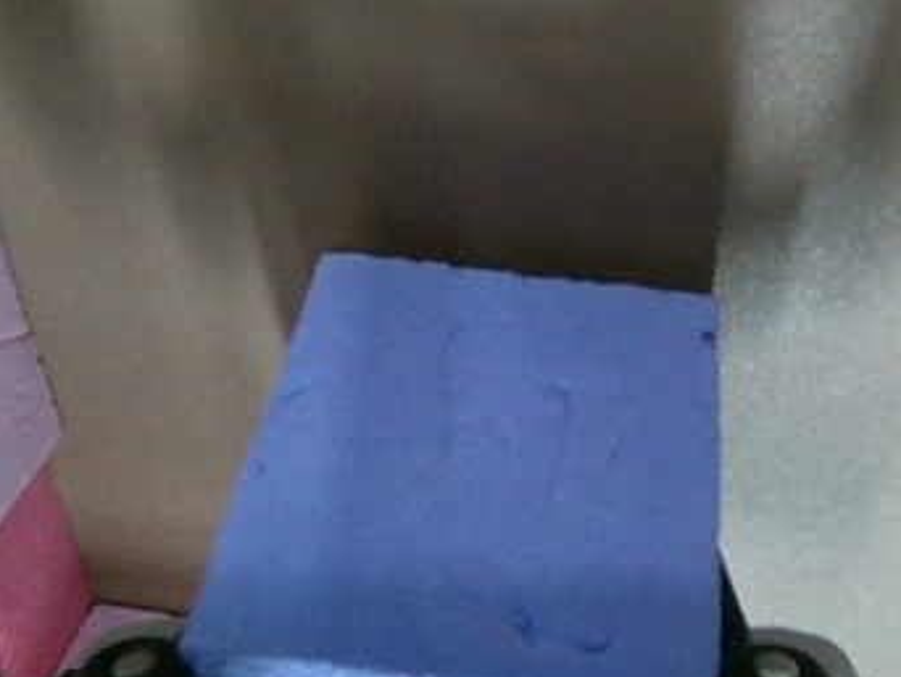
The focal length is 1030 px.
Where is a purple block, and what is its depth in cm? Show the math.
Position in the image: (475, 501)
Edge pixels: (249, 463), (717, 518)
Apparent span = sqrt((717 - 249)^2 + (518 - 463)^2) = 471 px
Physical span: about 5.7 cm
Distance = focal length * physical span / apparent span = 1030 * 5.7 / 471 = 12.5 cm
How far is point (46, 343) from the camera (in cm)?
18.2
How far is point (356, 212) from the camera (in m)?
0.15
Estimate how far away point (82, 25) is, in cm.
14.2
